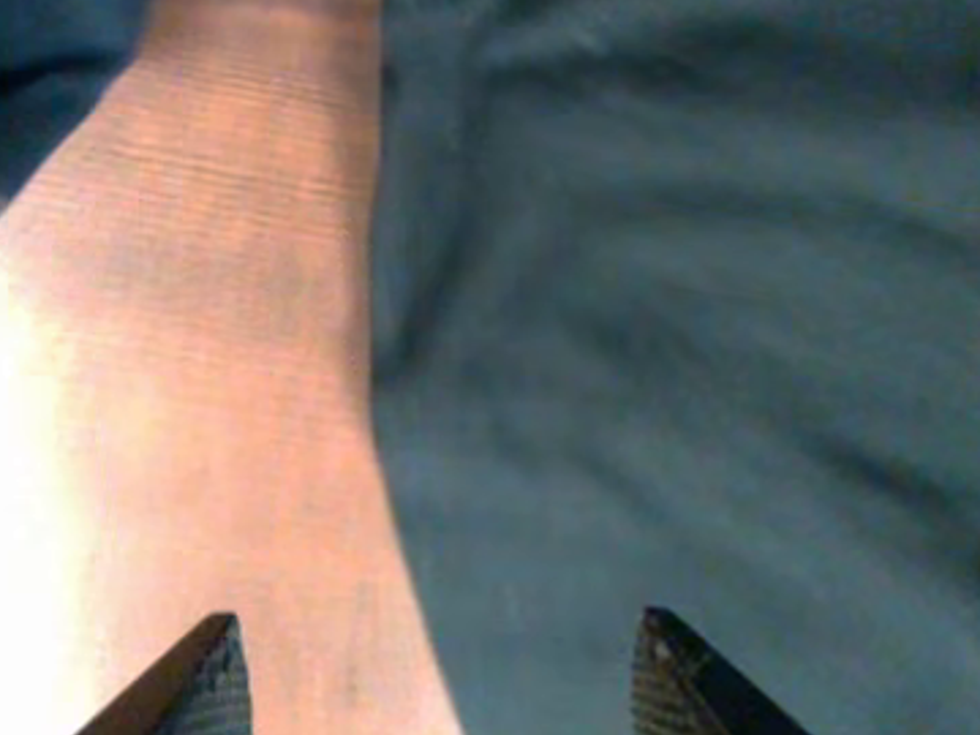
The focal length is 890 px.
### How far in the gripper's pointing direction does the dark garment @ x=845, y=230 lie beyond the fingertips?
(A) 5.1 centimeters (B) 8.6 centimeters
B

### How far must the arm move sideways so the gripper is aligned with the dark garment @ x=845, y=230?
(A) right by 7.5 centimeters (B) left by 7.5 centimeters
A

